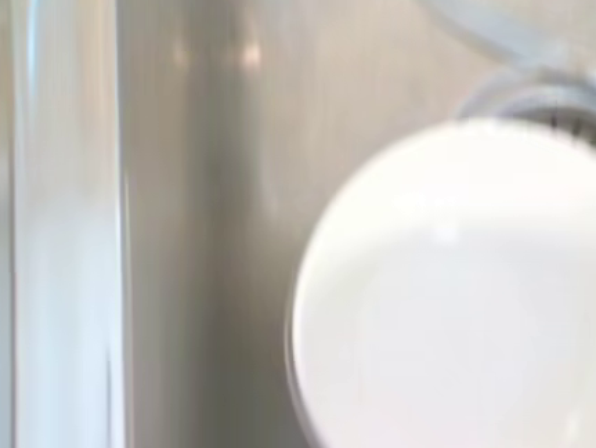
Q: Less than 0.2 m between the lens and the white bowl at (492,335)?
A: nope
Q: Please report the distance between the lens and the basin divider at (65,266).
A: ~0.220 m
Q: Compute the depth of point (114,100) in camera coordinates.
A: ~0.226 m
